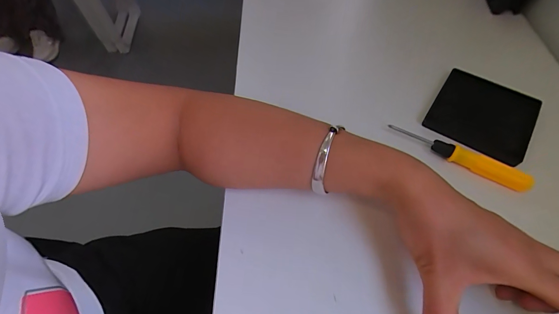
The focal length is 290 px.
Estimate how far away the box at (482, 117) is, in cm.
31.8
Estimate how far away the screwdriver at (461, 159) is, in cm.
28.9
